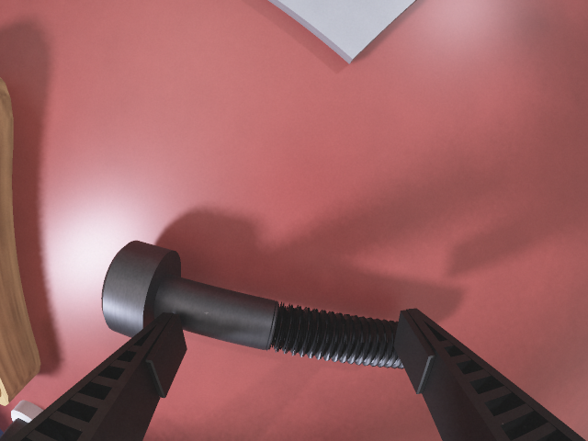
- Estimate the camera's range to the spot at pixel (561, 398).
- 15 centimeters from the camera.
- 18 centimeters — is the bolt at (235, 313) closer than that to the camera?
- Yes.
- For the spot at pixel (548, 364) and the spot at pixel (323, 23), whose distance to the camera is larger?
- The farther one is the spot at pixel (548, 364).
